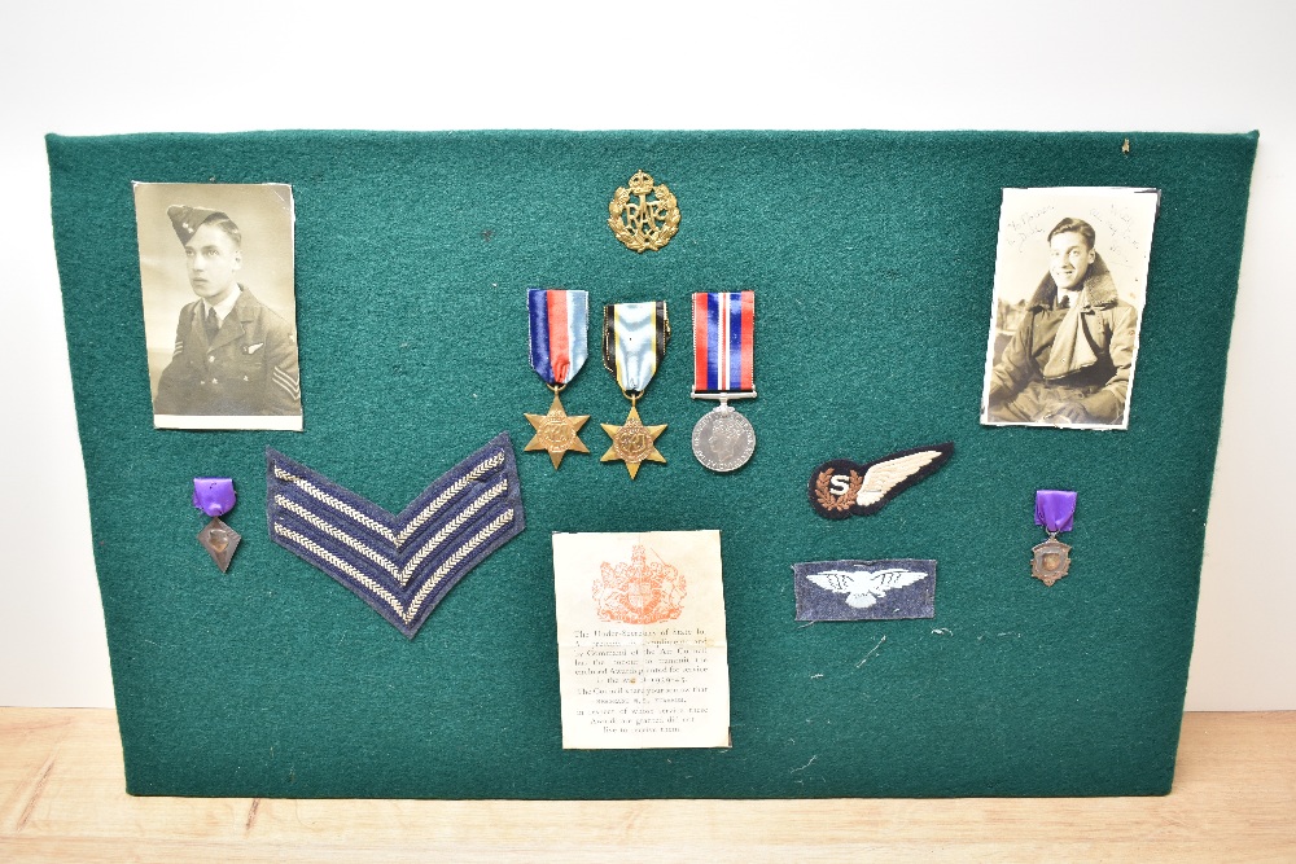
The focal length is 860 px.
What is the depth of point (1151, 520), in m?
0.501
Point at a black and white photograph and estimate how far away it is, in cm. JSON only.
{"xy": [220, 305], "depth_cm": 47.8}
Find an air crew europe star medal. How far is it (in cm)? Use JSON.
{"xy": [634, 376], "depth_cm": 47.7}
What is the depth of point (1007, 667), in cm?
51.5
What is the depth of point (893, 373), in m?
0.483
